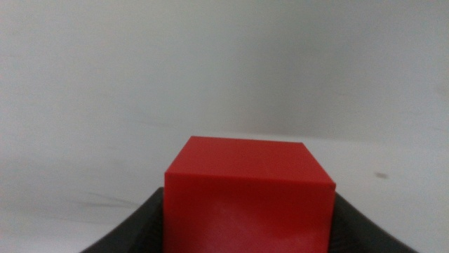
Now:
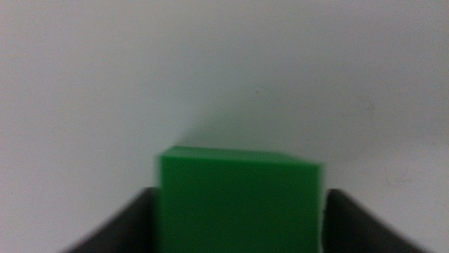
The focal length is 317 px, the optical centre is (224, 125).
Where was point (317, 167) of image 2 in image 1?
moved
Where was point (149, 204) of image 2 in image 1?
on the gripper
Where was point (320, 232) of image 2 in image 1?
on the gripper
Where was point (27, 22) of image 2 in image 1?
out of view
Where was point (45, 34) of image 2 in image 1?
out of view
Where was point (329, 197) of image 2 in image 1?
on the gripper
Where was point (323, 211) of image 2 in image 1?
on the gripper
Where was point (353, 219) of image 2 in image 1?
on the gripper
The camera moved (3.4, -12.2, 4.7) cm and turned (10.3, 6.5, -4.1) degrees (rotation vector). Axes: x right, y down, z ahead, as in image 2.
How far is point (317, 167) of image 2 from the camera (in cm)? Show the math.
Same point in image 1: it moved, so can't triangulate
Depth: about 11.2 cm
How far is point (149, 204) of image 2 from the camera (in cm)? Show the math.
Same point in image 1: it moves with the camera, so can't triangulate
Depth: about 10.2 cm
